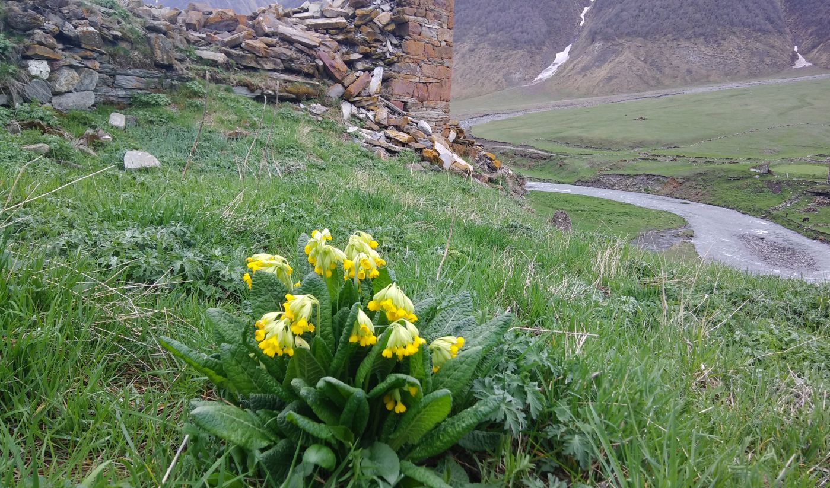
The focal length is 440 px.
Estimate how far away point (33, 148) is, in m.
5.488
